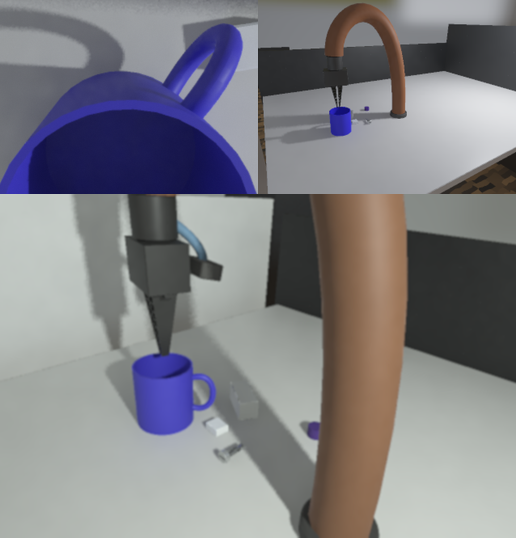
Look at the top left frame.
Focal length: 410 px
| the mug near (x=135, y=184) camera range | 236 mm |
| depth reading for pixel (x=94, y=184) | 234 mm |
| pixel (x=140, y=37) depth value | 227 mm |
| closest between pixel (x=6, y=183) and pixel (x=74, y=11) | pixel (x=6, y=183) |
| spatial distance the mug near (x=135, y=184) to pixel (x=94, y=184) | 23 mm |
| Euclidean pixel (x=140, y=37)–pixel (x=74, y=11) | 38 mm |
